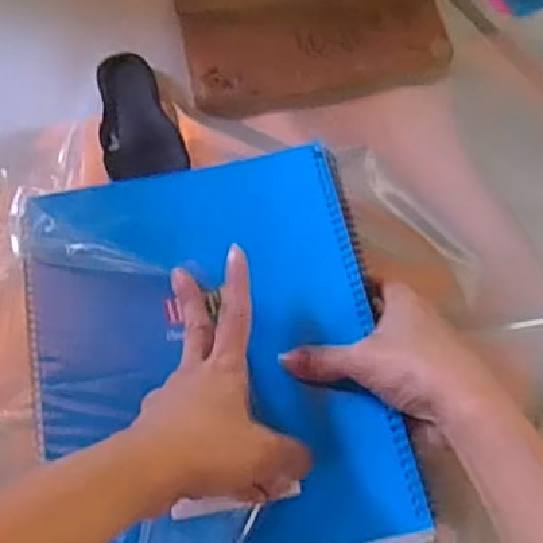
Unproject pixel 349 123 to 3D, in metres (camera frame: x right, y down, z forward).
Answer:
(0.060, -0.115, 0.598)

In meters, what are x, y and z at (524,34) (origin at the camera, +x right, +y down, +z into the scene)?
(0.208, -0.195, 0.637)

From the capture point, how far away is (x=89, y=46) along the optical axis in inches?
24.84

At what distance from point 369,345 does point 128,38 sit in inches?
13.98

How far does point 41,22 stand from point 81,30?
36 millimetres

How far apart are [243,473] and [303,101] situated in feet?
1.063

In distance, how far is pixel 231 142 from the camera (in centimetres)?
59.6

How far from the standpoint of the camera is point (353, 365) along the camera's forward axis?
0.425m

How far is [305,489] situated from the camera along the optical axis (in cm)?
43.3

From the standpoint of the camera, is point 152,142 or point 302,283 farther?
point 152,142

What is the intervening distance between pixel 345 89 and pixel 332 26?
59 mm

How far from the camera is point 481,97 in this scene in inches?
24.38

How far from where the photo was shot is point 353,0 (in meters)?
0.614

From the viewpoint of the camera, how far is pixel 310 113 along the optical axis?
60.1 centimetres

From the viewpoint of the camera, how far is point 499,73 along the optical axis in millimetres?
626

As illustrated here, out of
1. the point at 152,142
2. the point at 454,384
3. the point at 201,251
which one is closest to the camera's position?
the point at 454,384

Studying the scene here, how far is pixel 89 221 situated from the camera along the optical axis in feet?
1.614

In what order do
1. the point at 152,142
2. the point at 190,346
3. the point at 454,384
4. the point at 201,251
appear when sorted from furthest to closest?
the point at 152,142 > the point at 201,251 > the point at 190,346 > the point at 454,384

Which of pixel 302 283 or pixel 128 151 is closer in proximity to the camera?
pixel 302 283

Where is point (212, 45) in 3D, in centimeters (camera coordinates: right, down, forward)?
(-4.7, -18.0, 60.5)

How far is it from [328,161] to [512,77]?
20.6 cm

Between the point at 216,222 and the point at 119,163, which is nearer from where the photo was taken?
the point at 216,222

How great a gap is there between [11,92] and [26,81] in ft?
0.051
